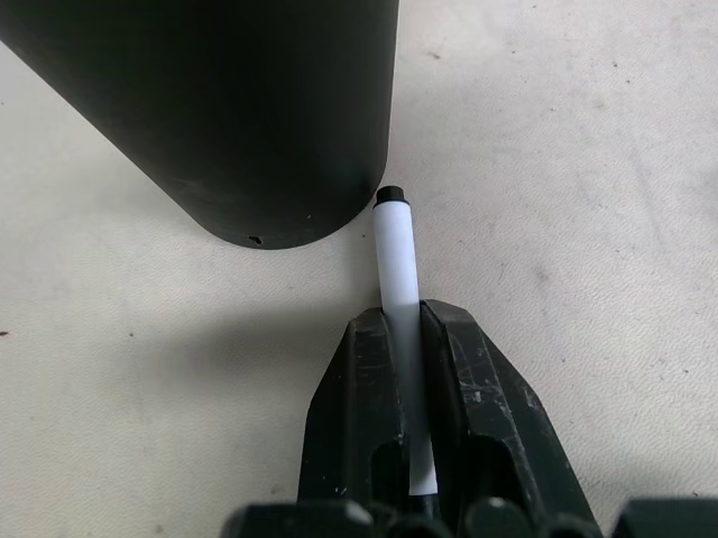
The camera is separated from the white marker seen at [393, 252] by 104mm.
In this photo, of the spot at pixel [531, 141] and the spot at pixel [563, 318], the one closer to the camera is the spot at pixel [563, 318].
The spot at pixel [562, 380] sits 98mm from the camera.
